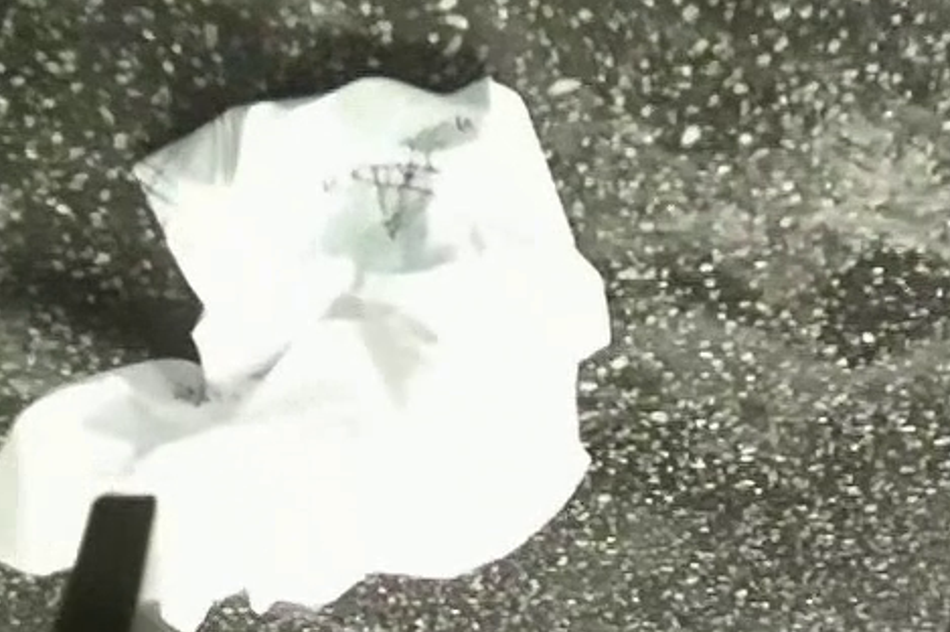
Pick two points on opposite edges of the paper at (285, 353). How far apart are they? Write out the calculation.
Real span ≈ 10.0 cm
Opposite edges: (24, 411), (600, 285)
Span in pixels = sqrt((600 - 24)^2 + (411 - 285)^2) = 590 px
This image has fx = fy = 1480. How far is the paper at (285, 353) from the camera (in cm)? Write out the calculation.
Distance from the camera = focal length * real span / span in pixels = 1480 * 10.0 / 590 = 25.1 cm
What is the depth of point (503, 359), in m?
0.243
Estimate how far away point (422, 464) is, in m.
0.249
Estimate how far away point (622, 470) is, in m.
0.340
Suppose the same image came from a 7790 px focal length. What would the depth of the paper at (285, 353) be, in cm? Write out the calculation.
Distance from the camera = focal length * real span / span in pixels = 7790 * 10.0 / 590 = 132.0 cm
